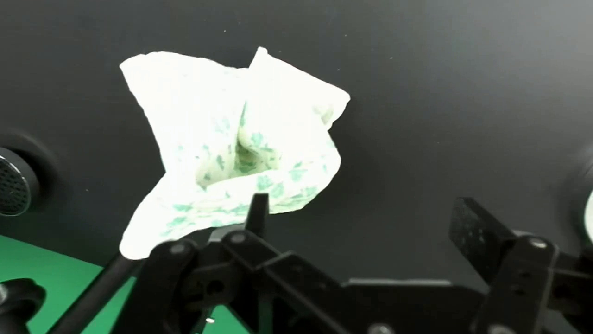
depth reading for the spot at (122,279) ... 25.9 cm
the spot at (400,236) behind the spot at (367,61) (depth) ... 8.3 cm
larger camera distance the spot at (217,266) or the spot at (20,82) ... the spot at (20,82)
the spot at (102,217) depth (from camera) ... 46.0 cm
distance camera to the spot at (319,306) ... 7.8 cm
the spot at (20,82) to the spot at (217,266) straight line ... 42.5 cm
